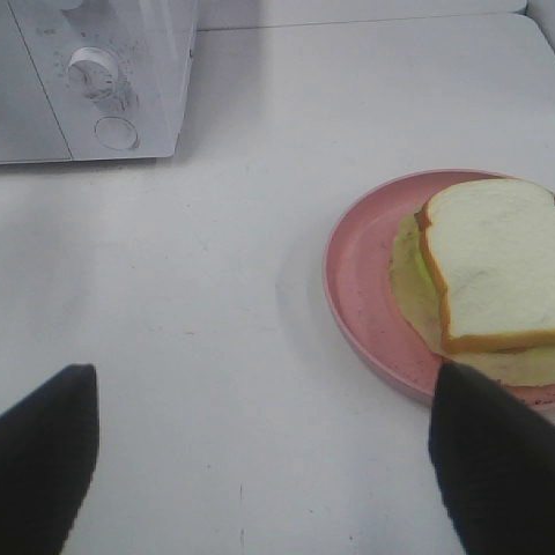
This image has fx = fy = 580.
Prompt: fingertips—the round pink plate seen at (359, 290) distance (centimeters)? No need to be exact. Answer in JSON.
Response: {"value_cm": 31}

